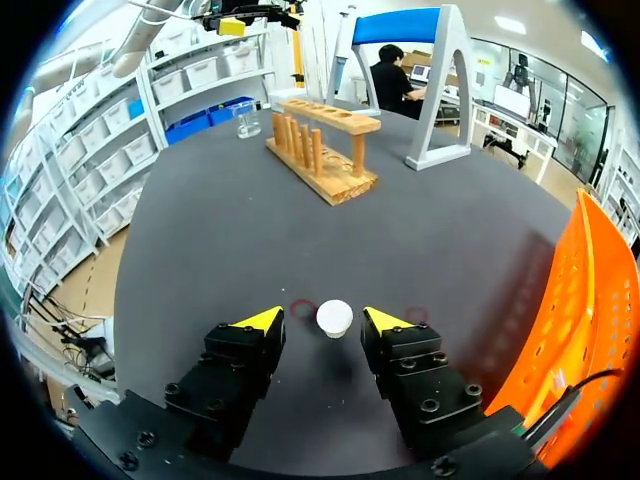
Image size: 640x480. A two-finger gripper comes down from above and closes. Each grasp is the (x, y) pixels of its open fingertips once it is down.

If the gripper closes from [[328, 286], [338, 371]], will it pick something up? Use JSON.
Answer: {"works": true}

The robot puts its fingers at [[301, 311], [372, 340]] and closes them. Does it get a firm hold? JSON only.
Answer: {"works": true}

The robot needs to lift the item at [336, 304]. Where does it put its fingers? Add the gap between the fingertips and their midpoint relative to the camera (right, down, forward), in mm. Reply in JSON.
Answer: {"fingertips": [[304, 329], [367, 321]], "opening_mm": 43, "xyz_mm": [8, 63, 133]}

